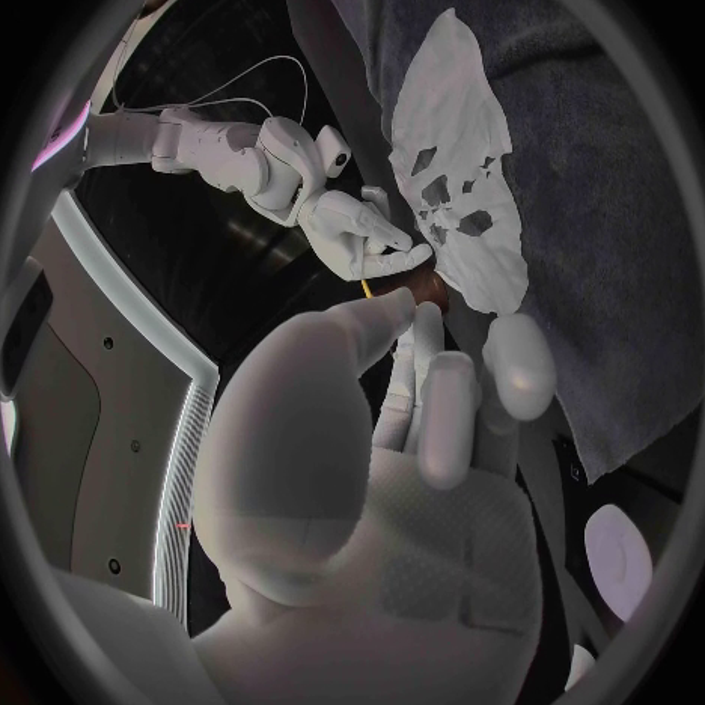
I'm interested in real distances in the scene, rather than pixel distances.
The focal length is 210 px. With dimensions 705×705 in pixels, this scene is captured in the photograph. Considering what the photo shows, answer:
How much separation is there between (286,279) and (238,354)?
2.186 feet

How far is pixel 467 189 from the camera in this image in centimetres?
12.4

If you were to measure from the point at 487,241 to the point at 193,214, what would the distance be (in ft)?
4.032

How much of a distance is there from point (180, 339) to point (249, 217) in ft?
2.972

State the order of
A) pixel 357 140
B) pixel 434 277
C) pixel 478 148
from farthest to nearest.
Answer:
pixel 357 140, pixel 434 277, pixel 478 148

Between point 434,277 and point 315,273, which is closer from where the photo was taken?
point 434,277

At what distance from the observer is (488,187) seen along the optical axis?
0.101 meters

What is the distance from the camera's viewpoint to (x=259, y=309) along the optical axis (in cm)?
130.5

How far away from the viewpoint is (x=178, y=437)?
44.16 inches

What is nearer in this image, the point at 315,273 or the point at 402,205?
the point at 402,205

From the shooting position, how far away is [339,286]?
3.626 ft

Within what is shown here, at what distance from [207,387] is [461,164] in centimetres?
177.7

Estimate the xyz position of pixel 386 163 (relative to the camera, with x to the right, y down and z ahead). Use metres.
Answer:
(0.057, -0.261, 0.291)

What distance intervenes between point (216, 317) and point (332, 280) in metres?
0.861

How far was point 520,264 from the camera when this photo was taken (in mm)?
104

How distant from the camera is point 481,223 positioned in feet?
0.423

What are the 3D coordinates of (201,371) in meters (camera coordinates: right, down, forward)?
(-1.170, 0.116, 1.324)

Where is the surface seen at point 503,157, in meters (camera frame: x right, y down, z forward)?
(0.085, -0.089, 0.075)

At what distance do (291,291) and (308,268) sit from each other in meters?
0.176

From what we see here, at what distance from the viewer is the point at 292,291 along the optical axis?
127.7cm

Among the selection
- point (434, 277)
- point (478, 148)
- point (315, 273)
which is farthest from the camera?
point (315, 273)

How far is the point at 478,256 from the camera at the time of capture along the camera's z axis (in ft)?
0.509
